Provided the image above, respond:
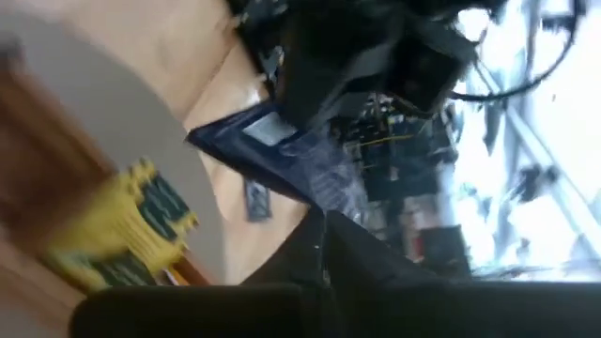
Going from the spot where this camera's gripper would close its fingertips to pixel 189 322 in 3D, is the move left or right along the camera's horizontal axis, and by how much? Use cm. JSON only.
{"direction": "left", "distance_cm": 2.3}

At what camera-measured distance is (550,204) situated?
3264mm

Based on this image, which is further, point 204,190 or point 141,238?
point 204,190

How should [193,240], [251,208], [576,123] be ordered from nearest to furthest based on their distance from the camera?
[193,240]
[251,208]
[576,123]

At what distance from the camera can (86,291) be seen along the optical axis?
0.554 ft

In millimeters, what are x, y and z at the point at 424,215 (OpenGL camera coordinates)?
(1625, -570, -3884)

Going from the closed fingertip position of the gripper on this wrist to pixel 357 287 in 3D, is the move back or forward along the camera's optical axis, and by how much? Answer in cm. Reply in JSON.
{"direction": "back", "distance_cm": 3.8}

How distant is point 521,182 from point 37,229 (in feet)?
14.066

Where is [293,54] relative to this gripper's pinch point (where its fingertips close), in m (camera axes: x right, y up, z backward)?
(-0.013, 0.077, -0.044)

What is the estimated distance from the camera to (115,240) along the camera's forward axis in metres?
0.175

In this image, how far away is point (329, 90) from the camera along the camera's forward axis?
149 mm

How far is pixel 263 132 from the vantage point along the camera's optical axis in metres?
0.133

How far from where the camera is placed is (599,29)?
9.733 feet

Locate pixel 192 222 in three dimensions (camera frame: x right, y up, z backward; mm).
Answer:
(-82, -40, -236)

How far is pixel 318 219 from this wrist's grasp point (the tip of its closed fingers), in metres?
0.015

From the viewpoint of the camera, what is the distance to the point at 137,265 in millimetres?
174

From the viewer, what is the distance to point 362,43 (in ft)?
0.526

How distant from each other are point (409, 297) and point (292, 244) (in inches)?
1.33

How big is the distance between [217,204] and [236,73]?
0.756 feet

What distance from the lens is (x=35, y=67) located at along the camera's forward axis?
0.692 ft

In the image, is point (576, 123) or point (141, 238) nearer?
point (141, 238)

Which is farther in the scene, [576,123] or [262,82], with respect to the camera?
[576,123]

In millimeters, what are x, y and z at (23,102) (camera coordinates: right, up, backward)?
(-153, 38, -168)

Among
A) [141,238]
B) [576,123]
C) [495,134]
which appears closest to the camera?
[141,238]

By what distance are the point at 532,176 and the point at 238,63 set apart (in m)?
4.015

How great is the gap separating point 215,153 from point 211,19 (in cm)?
41.1

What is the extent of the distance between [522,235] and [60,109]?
13.809 ft
